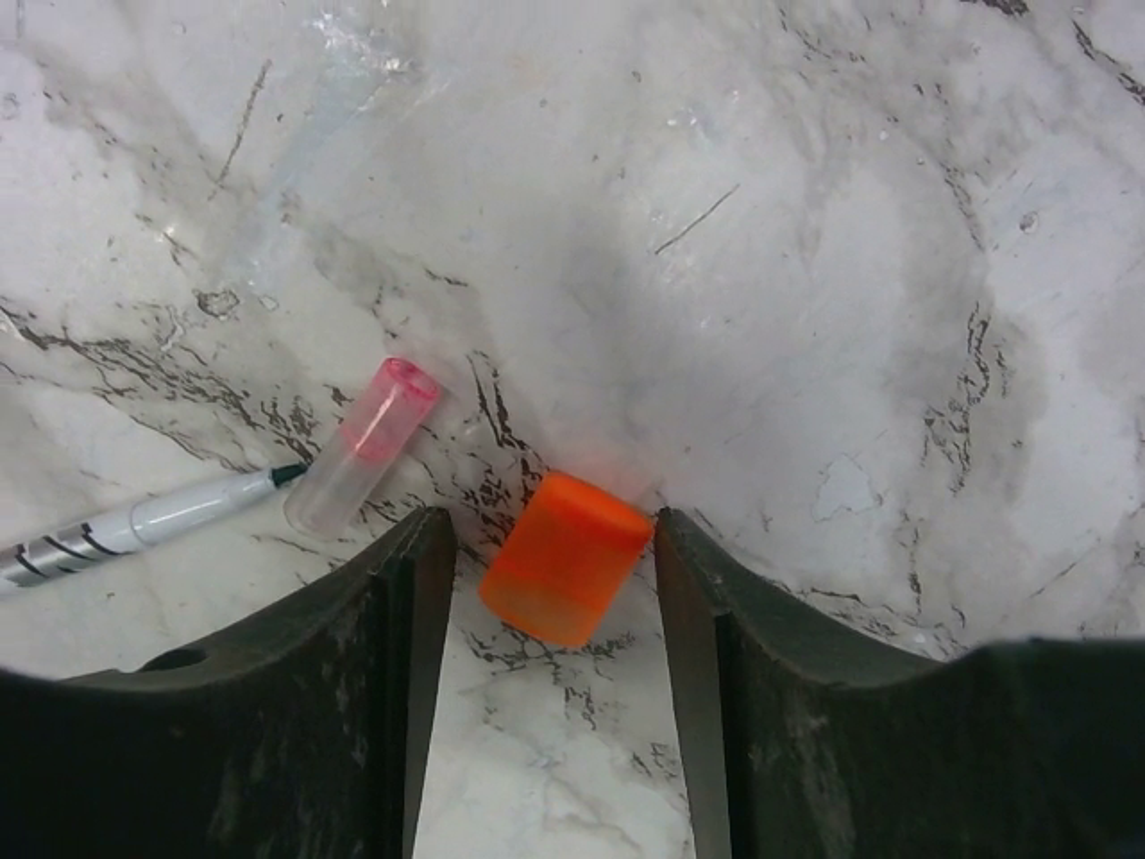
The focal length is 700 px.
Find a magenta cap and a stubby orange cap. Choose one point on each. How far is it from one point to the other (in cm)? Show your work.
Magenta cap: at (403, 392), depth ≈ 13.3 cm
Stubby orange cap: at (575, 546), depth ≈ 14.7 cm
Difference in the image plane ≈ 4.5 cm
Depth difference = 14.7 - 13.3 = 1.4 cm
Straight-line distance = √(difference in the image plane² + depth difference²) = √(4.5² + 1.4²) = 4.7 cm
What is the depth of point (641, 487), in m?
0.154
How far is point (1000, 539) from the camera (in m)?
0.164
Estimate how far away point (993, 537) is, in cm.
16.4
